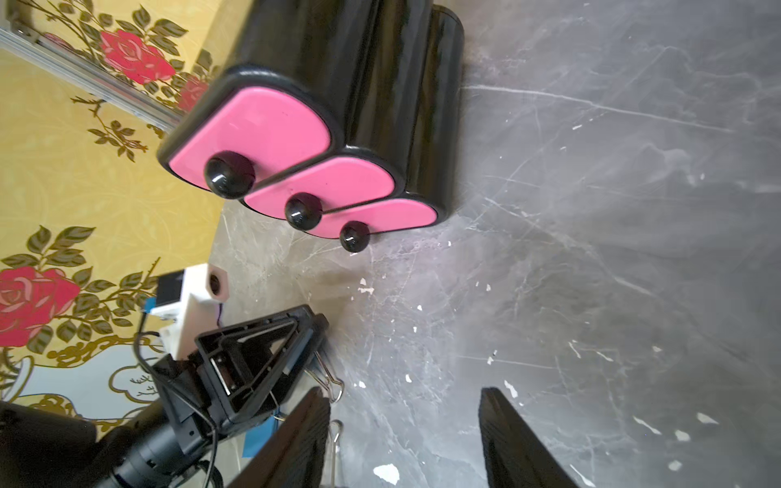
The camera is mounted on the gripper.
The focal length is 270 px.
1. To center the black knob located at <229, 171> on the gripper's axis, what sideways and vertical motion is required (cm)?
Left by 11.4 centimetres, up by 4.7 centimetres.
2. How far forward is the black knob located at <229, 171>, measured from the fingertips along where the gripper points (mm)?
120 millimetres.
